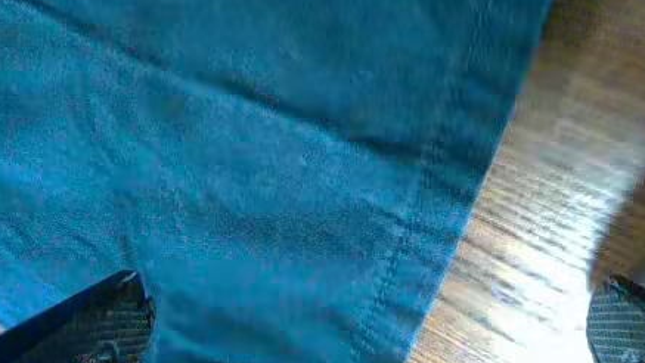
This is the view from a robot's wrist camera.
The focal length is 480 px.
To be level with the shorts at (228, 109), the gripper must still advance 4.5 cm.
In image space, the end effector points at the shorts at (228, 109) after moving up.
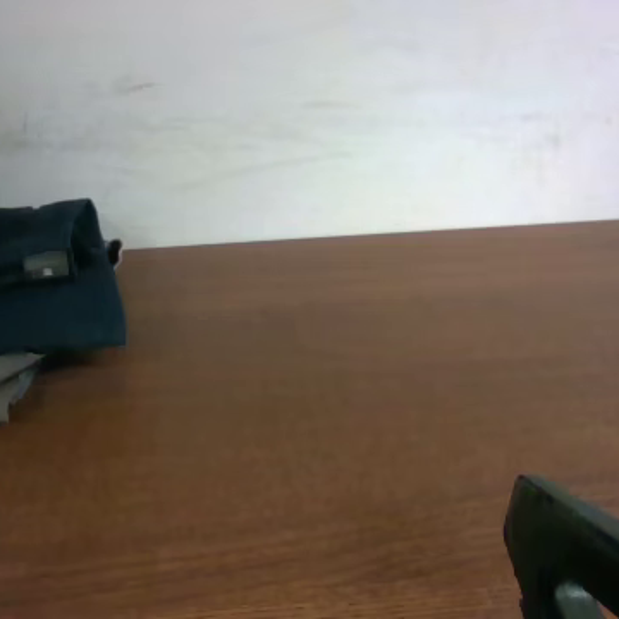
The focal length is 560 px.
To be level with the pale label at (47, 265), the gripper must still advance 29.1 cm.
